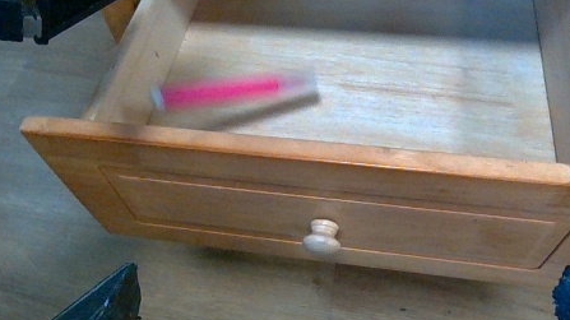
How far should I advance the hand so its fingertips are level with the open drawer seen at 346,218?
0.182 meters.
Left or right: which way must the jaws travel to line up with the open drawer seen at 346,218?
Right.
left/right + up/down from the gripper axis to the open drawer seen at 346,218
Right: 0.024 meters and down: 0.122 meters.
